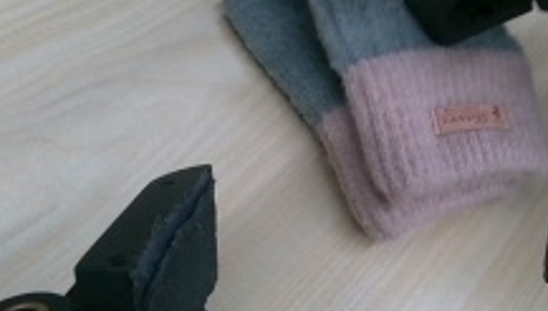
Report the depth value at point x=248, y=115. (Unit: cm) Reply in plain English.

The camera is separated from point x=248, y=115 by 21.3 centimeters.

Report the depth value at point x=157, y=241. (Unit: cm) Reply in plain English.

The camera is separated from point x=157, y=241 by 7.9 centimeters.

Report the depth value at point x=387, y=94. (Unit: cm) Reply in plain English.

The camera is separated from point x=387, y=94 by 18.9 centimeters.

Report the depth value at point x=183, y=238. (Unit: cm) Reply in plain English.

The camera is separated from point x=183, y=238 by 8.7 centimeters.

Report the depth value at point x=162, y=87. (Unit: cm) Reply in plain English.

The camera is separated from point x=162, y=87 by 20.8 centimeters.

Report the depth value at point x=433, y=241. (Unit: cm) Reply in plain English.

The camera is separated from point x=433, y=241 by 21.0 centimeters.

